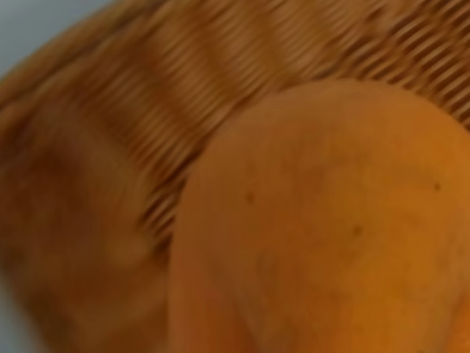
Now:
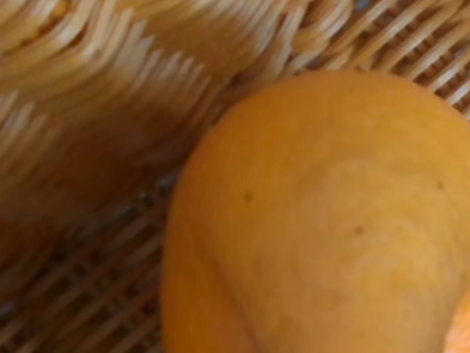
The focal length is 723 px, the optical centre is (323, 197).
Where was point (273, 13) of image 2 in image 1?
out of view
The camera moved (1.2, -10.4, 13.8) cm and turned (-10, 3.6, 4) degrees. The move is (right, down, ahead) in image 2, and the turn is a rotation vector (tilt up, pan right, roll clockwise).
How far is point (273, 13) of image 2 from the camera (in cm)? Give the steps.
Same point in image 1: out of view, so can't triangulate
Depth ≈ 14.3 cm
